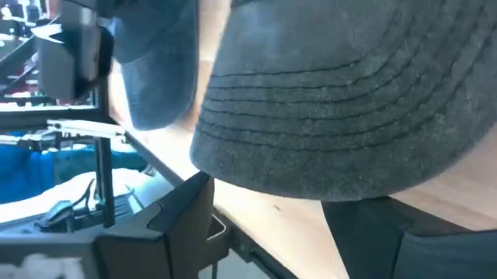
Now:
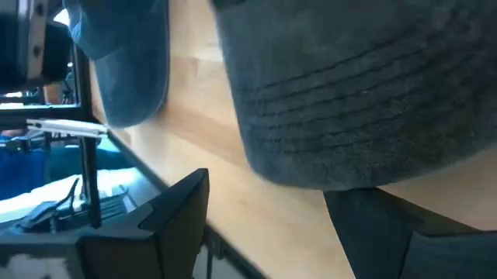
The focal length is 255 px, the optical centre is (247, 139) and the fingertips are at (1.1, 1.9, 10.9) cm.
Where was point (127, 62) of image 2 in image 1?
[157, 65]
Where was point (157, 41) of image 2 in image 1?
[186, 46]
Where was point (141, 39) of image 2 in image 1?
[172, 44]
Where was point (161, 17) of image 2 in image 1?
[191, 22]
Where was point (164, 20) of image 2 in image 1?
[194, 25]
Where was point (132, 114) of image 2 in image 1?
[159, 117]
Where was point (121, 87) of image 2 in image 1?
[150, 90]
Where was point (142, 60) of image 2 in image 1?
[171, 64]
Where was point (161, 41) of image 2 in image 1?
[191, 46]
